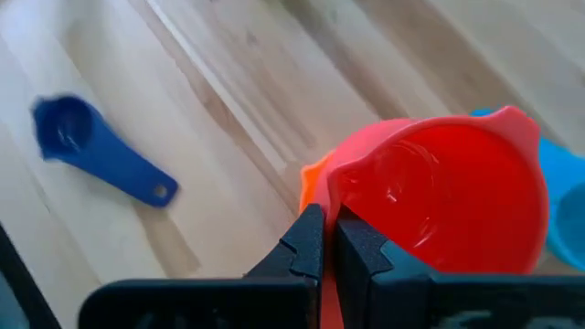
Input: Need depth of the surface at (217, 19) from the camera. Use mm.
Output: Roughly 252 millimetres from the viewpoint.
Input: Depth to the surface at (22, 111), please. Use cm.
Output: It's about 27.1 centimetres away.
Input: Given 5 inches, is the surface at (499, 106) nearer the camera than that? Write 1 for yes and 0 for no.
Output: 0
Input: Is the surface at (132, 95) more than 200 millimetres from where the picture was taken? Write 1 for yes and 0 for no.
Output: 1
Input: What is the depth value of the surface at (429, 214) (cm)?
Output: I'd estimate 13.7 centimetres.
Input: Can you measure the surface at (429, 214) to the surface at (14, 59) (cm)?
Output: That's roughly 37.8 centimetres.
